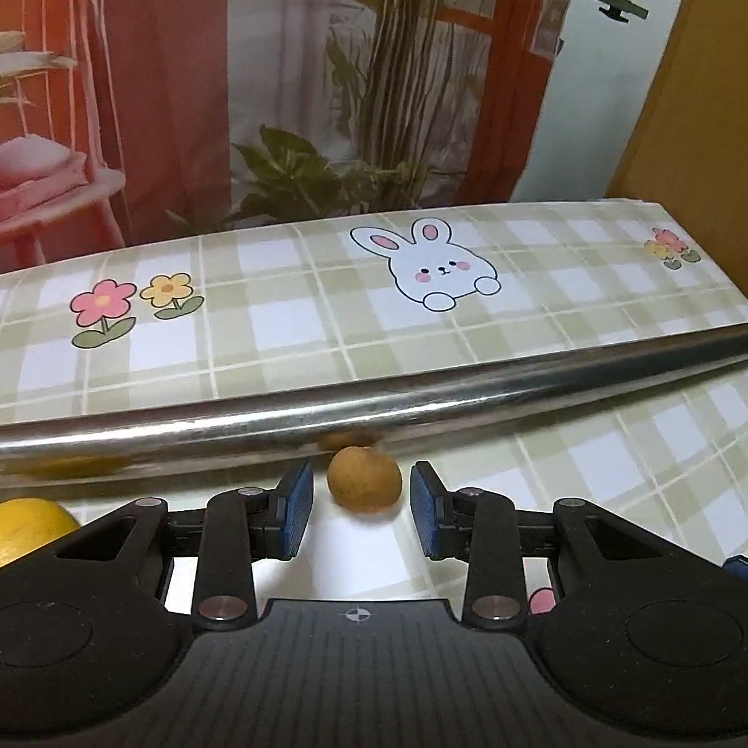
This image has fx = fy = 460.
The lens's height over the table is 16.1 centimeters.
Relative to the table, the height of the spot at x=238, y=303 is 0.0 centimeters.
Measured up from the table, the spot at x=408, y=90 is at 3.2 centimeters.
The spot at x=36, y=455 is 2.6 centimeters above the table.
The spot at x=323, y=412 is 2.5 centimeters above the table.
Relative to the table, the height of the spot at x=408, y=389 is 2.5 centimeters.
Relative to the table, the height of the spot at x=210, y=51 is 8.2 centimeters.
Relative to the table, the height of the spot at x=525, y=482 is 0.0 centimeters.
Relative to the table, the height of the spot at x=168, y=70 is 6.8 centimeters.
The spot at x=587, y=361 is 2.5 centimeters above the table.
